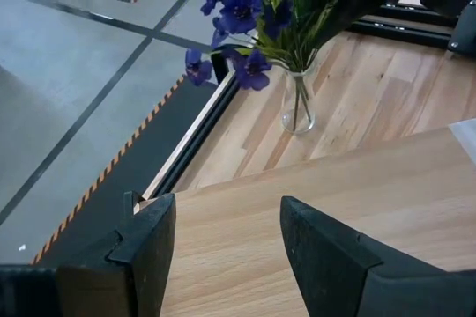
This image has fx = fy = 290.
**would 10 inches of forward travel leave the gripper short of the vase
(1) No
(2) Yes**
(2) Yes

